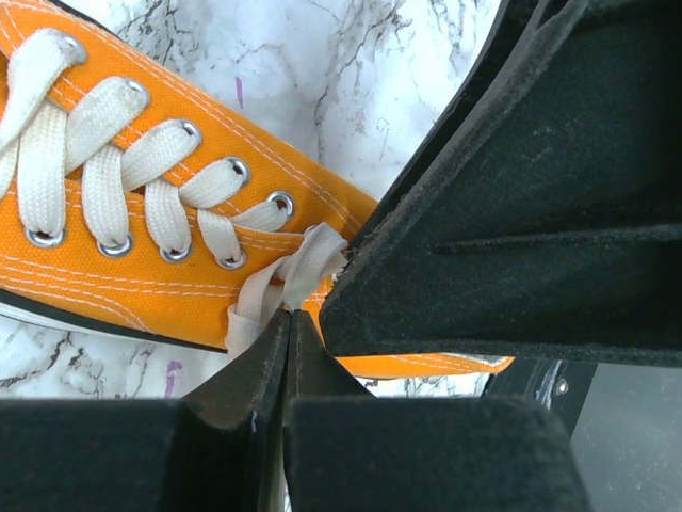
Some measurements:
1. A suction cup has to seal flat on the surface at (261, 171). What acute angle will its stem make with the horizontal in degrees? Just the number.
67
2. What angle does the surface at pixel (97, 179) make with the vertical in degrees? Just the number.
64
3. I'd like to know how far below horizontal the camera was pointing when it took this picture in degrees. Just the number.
53
